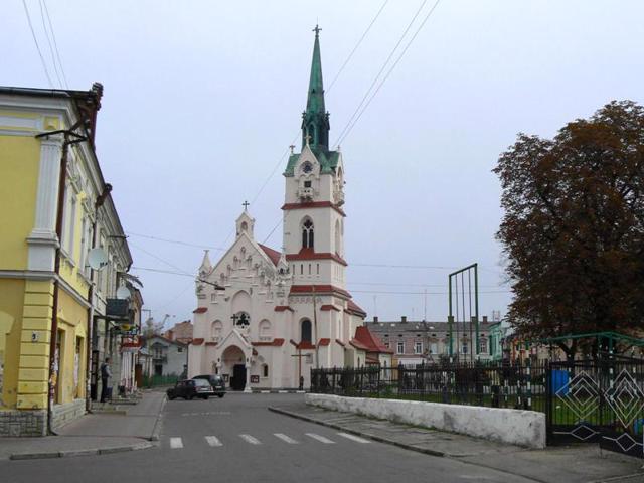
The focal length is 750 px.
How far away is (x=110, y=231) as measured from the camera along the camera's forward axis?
3516 cm

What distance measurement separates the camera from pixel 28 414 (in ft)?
59.8

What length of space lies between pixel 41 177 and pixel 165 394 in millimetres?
37860

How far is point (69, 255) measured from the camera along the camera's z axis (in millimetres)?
22125

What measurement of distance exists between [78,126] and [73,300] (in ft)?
19.8

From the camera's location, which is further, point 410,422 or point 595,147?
point 595,147

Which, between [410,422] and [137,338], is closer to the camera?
[410,422]

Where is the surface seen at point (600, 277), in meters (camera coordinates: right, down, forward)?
(12.43, 1.60, 33.59)

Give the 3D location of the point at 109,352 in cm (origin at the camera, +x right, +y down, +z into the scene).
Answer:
(-1059, 553, 3744)

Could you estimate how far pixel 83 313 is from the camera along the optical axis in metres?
25.9

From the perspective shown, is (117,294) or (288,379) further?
(288,379)

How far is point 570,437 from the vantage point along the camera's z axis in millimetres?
15680

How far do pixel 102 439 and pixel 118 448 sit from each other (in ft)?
6.73

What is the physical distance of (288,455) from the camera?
1516cm

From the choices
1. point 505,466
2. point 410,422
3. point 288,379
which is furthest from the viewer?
point 288,379

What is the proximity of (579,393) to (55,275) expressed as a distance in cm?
1273

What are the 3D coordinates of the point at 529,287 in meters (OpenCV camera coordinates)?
(9.90, 2.18, 35.84)

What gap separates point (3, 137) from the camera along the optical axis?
63.2 feet

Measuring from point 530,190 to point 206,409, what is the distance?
62.3 feet

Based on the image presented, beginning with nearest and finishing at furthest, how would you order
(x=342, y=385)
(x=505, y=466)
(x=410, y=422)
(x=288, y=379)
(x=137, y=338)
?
1. (x=505, y=466)
2. (x=410, y=422)
3. (x=342, y=385)
4. (x=137, y=338)
5. (x=288, y=379)

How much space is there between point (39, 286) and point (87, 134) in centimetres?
484

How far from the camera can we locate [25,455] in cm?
1477

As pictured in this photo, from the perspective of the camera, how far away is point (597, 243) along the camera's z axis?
33.8 m
